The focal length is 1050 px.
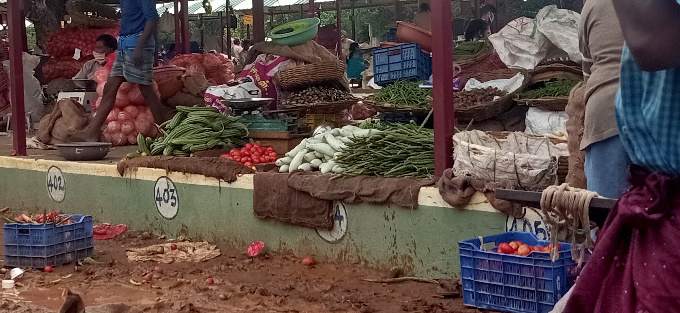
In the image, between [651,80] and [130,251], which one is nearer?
[651,80]

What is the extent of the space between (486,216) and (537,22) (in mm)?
1997

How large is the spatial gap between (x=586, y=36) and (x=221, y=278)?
3088 mm

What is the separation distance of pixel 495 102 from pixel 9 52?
493 centimetres

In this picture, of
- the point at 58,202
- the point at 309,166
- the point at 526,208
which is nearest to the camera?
the point at 526,208

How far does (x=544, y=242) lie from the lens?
572 centimetres

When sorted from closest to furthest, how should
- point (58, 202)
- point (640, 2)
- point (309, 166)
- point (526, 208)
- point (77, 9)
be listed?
point (640, 2) < point (526, 208) < point (309, 166) < point (58, 202) < point (77, 9)

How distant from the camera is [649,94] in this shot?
1882 millimetres

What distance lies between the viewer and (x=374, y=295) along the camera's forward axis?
6.18 m

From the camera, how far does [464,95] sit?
7745 millimetres

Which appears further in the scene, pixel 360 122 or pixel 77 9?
pixel 77 9

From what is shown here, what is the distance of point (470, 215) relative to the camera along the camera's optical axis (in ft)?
20.0

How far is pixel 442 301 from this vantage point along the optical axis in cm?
596

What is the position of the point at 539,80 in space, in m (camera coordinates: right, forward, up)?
(1.37, 7.47, 0.54)

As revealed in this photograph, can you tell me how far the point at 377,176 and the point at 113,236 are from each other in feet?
8.34

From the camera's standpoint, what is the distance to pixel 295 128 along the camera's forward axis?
8.42 metres

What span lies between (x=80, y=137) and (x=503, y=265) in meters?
5.44

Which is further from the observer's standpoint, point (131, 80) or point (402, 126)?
point (131, 80)

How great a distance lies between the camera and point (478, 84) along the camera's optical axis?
26.7ft

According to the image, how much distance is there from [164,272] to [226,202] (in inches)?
32.3

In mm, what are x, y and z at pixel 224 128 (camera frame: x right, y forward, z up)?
(-923, 8275, 224)

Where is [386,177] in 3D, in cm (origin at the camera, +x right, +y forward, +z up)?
(28, 665, -13)

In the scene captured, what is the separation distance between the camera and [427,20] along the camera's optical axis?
775cm
